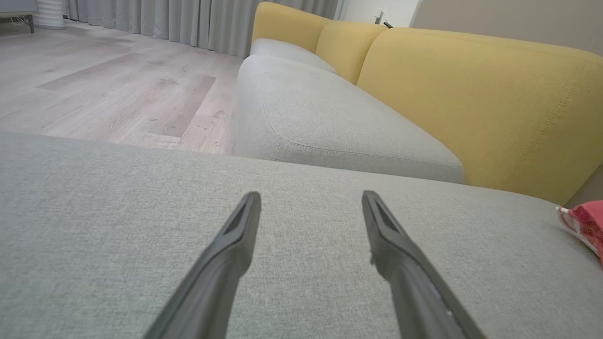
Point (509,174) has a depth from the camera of 0.62 m.
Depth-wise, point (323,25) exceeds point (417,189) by 2.11 m.
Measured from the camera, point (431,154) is 0.63 m away.
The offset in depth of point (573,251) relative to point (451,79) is -0.53 m.
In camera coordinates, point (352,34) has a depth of 1.70 m.
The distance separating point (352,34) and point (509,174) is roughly 1.43 m.
